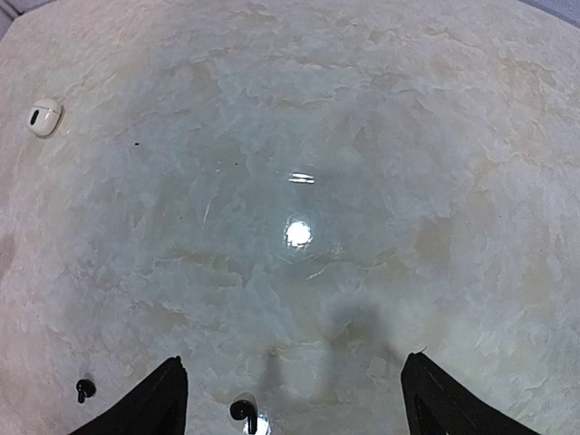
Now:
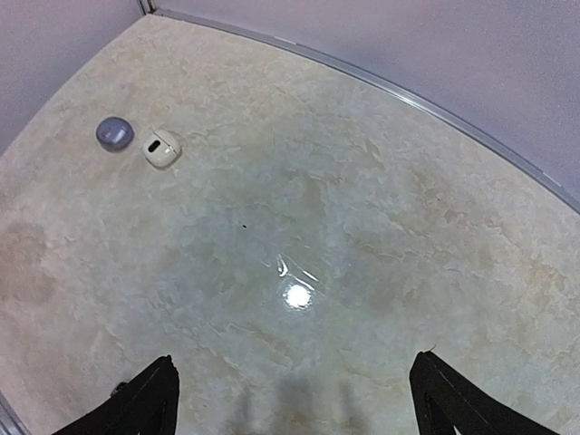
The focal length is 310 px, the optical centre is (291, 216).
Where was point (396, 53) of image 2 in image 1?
out of view
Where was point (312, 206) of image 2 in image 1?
[203, 88]
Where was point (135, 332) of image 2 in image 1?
[72, 316]
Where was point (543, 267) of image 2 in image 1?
[519, 64]
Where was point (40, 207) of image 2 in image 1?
out of view
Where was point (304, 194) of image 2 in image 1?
[191, 81]
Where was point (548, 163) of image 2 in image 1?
out of view
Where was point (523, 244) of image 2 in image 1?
[483, 44]
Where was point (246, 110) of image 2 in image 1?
[115, 39]
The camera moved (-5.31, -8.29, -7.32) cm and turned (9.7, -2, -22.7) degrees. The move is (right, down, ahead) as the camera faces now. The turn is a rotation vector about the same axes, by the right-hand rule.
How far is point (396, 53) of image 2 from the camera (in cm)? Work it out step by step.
Same point in image 1: out of view, so can't triangulate
Estimated depth ≈ 39.8 cm
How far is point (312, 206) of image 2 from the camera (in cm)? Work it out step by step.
Same point in image 1: (203, 88)
Lens distortion: too large to triangulate
Estimated depth ≈ 35.8 cm
